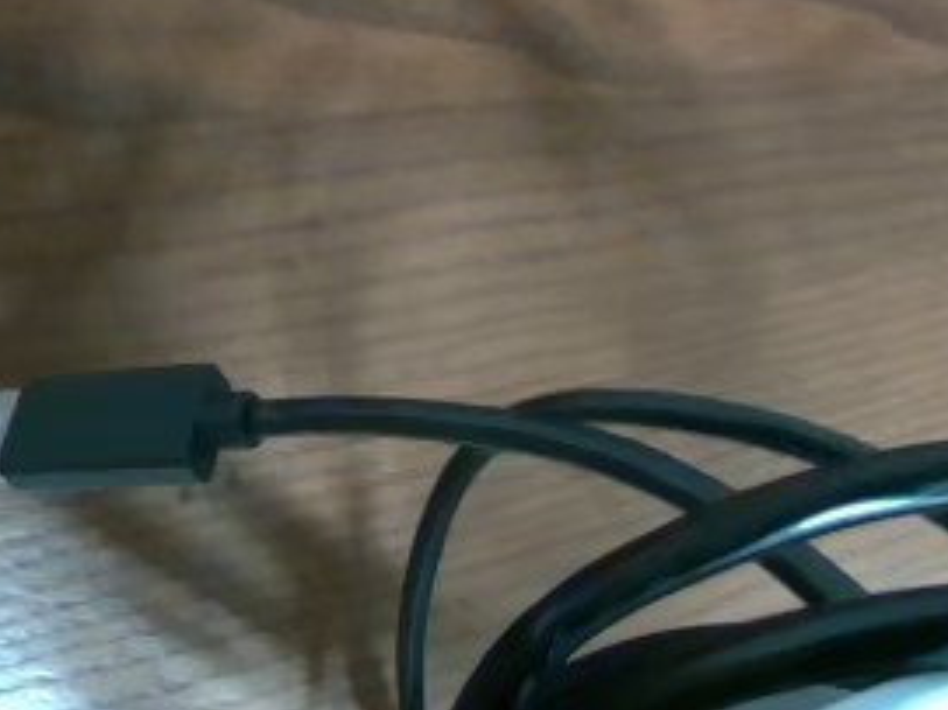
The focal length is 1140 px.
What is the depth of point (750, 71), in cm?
21.8
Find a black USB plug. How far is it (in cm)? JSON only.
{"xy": [120, 428], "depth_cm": 14.8}
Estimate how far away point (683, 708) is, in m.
0.080
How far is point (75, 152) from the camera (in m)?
0.160
